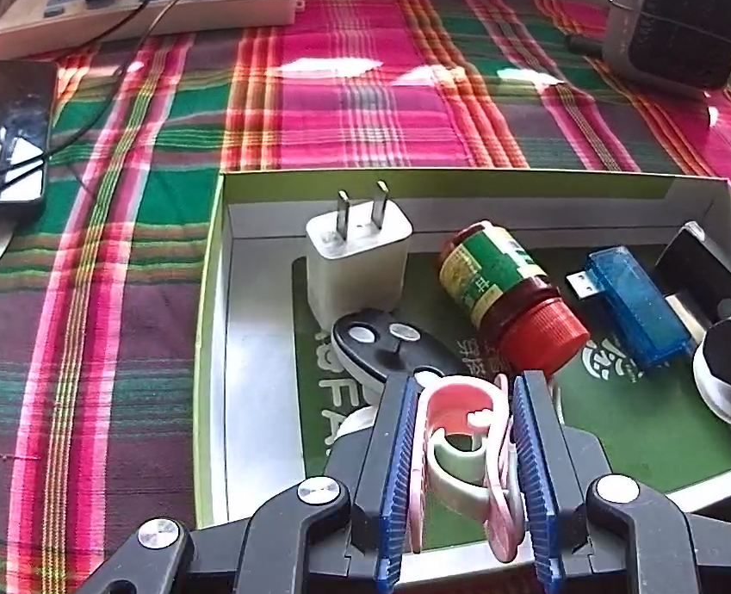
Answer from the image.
[INFO] the point at column 252, row 203 to the point at column 34, row 15 dist (inches): 11.9
[INFO] more remote of the point at column 252, row 203 and the point at column 34, row 15: point at column 34, row 15
[INFO] range to the point at column 616, row 297 (inches): 7.7
[INFO] range to the point at column 133, row 272 (inches): 8.0
